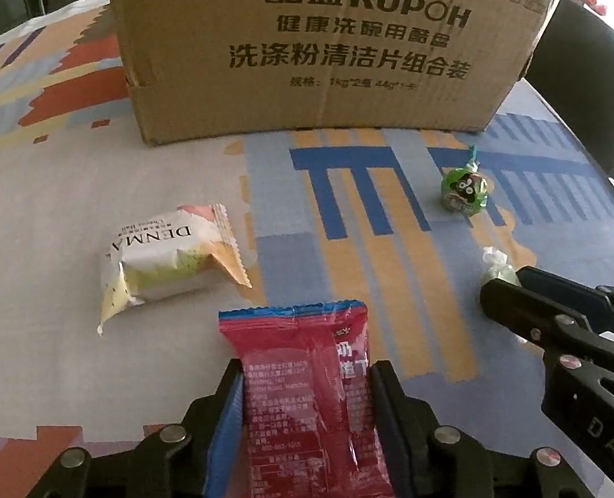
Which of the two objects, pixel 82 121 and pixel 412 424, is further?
pixel 82 121

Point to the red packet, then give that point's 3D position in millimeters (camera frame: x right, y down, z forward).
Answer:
[308,406], at (0, 50, 104)

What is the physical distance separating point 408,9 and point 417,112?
74mm

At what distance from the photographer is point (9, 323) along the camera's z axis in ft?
0.388

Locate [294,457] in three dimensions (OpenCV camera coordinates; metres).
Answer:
(-0.004, 0.065, 0.096)

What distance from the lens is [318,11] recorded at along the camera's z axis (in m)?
0.132

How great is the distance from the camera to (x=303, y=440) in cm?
9.8

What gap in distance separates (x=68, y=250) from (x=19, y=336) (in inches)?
1.93

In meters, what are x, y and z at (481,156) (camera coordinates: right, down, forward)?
(0.118, -0.065, 0.212)

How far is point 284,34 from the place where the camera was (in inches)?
5.53

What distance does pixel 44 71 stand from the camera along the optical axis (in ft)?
0.800

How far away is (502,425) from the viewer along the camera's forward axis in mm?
119

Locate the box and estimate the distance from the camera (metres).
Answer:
(325, 20), 0.137 metres

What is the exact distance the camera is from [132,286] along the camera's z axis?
0.373 ft

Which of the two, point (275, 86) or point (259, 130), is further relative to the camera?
point (259, 130)

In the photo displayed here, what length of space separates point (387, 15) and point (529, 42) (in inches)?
3.71

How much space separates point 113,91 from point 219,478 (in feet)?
0.857

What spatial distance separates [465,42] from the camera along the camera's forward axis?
153mm

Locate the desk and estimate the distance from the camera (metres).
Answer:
(29, 236), 0.144 metres

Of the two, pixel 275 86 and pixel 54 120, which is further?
pixel 54 120
